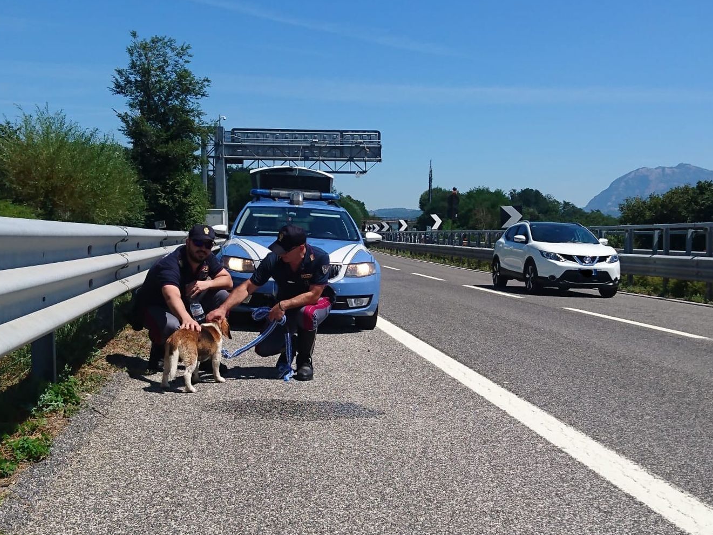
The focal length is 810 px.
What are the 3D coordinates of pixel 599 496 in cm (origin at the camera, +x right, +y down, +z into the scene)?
(112, 106, 371)

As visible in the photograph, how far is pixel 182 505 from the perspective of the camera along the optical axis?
11.7 ft

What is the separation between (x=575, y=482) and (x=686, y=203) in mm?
71868

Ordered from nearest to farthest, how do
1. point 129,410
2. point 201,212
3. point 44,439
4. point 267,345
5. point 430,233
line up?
1. point 44,439
2. point 129,410
3. point 267,345
4. point 430,233
5. point 201,212

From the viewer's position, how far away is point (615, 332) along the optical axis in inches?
393

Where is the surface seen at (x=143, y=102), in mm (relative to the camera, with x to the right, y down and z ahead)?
(-15885, -12337, 60724)

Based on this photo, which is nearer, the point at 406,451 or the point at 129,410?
the point at 406,451

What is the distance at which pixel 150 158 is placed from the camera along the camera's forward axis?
58301 mm

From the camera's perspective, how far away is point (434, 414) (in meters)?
5.35

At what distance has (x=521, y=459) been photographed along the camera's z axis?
4.33 metres

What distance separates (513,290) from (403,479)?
1434 centimetres

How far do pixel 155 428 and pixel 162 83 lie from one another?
192 feet

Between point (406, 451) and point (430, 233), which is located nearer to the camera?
point (406, 451)

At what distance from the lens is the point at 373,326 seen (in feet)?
31.9

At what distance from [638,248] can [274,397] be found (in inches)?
673

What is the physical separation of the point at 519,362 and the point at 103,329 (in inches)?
156

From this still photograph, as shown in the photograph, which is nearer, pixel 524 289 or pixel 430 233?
pixel 524 289

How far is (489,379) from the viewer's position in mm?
6598

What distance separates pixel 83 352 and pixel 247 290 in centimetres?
144

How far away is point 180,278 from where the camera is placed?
6.54m

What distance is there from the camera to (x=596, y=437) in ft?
15.7

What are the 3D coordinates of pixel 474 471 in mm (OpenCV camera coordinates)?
(598, 1036, 4095)

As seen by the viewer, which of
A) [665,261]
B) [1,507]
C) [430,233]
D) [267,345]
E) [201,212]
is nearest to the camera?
[1,507]
